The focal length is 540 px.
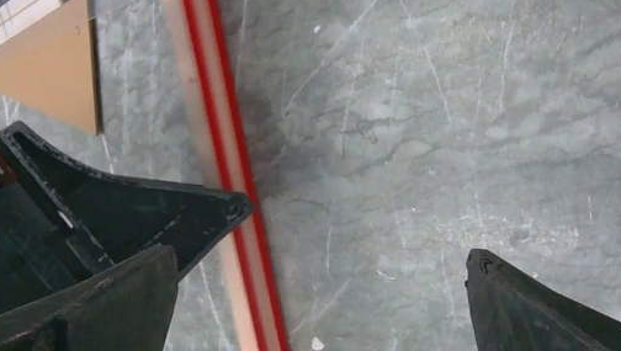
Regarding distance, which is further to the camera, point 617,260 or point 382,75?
point 382,75

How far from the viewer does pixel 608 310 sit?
0.209 meters

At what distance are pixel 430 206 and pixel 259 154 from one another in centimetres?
10.8

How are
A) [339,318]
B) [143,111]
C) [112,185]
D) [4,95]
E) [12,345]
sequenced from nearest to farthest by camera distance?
[12,345]
[112,185]
[339,318]
[143,111]
[4,95]

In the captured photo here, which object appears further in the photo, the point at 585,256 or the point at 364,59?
the point at 364,59

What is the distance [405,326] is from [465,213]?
75 mm

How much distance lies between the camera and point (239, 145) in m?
0.312

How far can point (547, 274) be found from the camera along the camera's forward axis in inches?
8.71

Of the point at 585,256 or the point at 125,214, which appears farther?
the point at 125,214

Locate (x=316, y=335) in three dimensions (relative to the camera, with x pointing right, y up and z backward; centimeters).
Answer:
(0.4, -9.6, -31.8)

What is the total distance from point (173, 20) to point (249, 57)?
5.4cm

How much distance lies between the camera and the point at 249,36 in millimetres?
292

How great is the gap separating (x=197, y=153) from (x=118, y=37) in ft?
0.318

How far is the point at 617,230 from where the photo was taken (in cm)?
20.0

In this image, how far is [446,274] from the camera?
252mm

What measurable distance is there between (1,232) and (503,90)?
0.215 metres

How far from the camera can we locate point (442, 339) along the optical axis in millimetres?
263

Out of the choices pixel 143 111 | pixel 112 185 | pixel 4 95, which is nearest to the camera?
pixel 112 185

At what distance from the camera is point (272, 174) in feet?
1.004

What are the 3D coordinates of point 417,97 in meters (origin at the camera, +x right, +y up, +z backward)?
(0.048, 0.035, -0.239)

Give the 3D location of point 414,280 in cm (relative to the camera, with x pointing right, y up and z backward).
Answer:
(5.2, -5.3, -26.5)

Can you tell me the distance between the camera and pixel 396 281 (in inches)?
10.69

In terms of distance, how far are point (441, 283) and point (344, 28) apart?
0.130m
